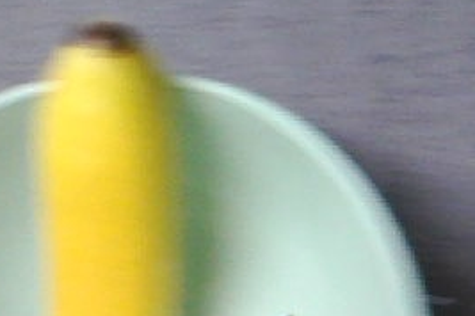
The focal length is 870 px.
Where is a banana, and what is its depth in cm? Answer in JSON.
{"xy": [105, 144], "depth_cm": 24.3}
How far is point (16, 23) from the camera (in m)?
0.41
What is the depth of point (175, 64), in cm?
38.4
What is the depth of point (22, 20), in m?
0.41
